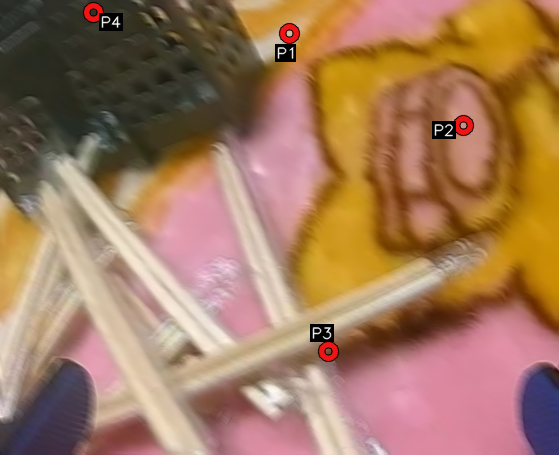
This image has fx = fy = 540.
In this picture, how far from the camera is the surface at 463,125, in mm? About 192 mm from the camera.
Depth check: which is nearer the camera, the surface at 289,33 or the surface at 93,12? The surface at 93,12 is closer to the camera.
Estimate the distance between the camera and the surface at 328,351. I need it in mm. It's about 156 mm away.
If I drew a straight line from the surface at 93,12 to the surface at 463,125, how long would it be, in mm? 167 mm or so.
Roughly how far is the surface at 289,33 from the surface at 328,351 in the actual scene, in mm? Roughly 217 mm.
